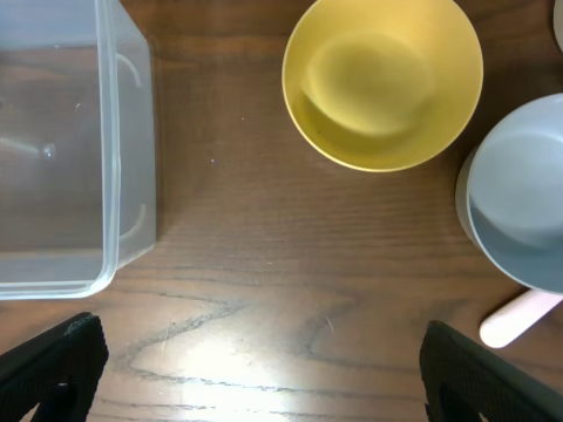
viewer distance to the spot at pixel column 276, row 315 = 11.1 in
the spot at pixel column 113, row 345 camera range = 11.3 in
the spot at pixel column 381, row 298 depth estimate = 11.0 in
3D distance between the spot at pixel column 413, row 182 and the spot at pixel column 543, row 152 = 3.5 in
